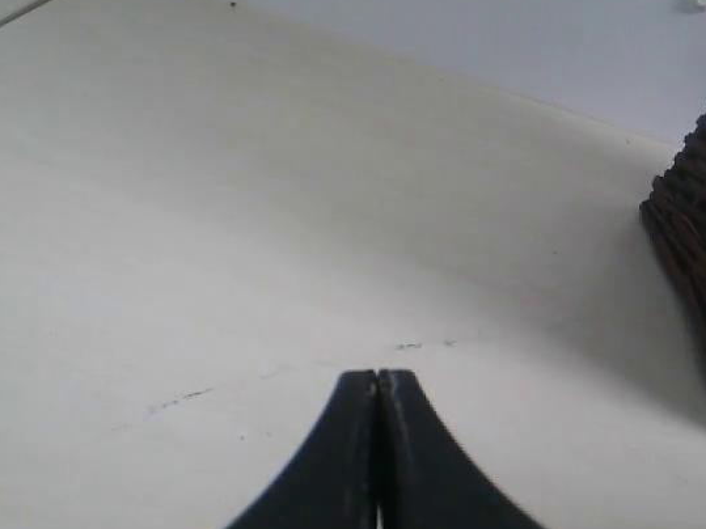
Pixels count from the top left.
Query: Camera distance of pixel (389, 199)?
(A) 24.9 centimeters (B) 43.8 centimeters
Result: B
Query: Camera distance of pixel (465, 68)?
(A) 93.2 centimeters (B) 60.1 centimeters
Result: B
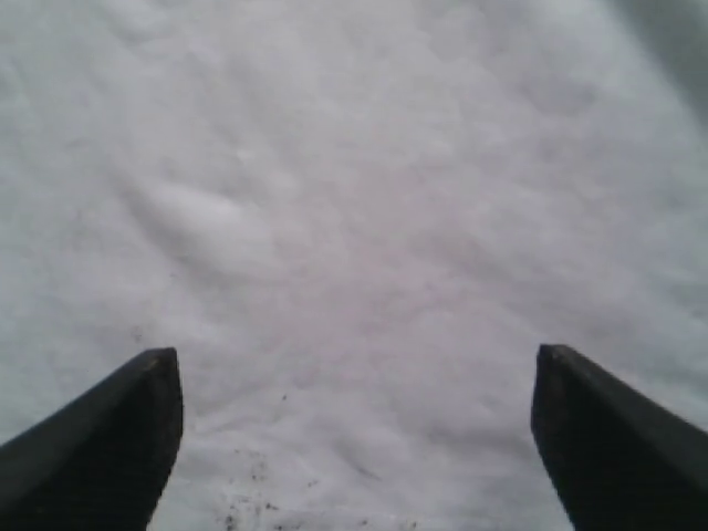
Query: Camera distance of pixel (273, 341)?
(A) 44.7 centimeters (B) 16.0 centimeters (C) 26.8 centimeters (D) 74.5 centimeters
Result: B
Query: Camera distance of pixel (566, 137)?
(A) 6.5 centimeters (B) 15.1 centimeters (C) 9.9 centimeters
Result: B
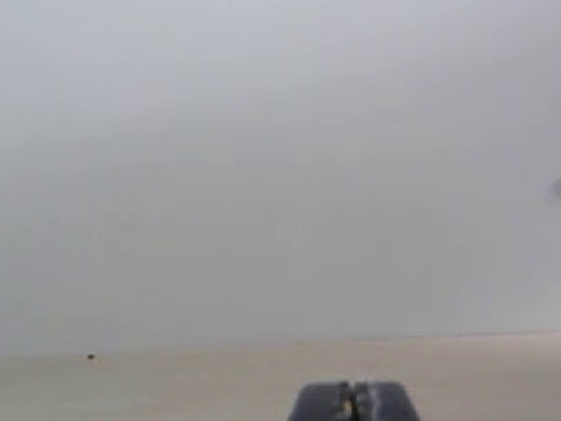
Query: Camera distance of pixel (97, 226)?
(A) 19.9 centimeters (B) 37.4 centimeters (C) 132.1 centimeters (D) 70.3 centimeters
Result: D
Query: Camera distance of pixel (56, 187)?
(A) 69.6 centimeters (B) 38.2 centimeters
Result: A
